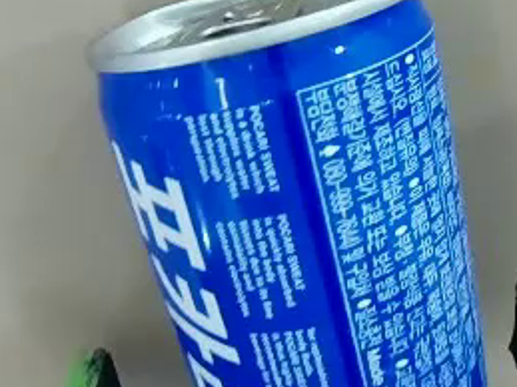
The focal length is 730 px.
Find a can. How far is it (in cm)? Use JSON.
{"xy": [278, 106], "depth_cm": 8.5}
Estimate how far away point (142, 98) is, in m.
0.09
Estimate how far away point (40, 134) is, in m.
0.14
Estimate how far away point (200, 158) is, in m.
0.09
